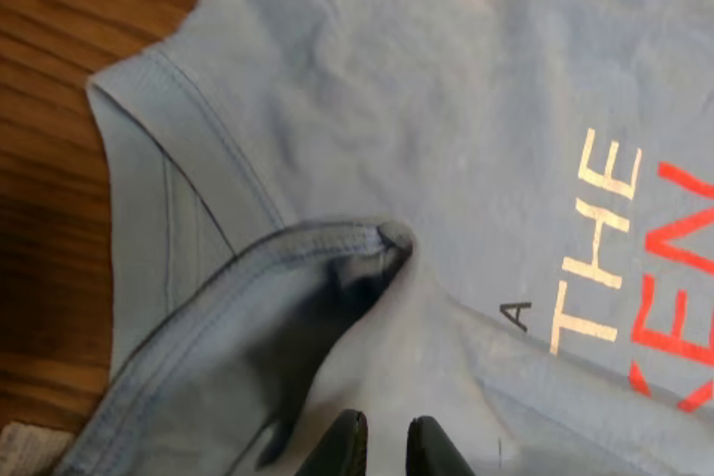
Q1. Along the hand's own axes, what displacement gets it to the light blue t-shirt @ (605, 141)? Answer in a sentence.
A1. 93mm to the right, 28mm up and 139mm forward to get there.

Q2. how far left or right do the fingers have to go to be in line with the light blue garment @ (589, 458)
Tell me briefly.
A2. Around 82mm to the right.

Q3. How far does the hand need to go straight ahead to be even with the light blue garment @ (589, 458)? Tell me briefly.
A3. Estimated 71mm.

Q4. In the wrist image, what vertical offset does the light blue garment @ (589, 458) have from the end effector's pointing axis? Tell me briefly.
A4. Around 86mm down, I think.

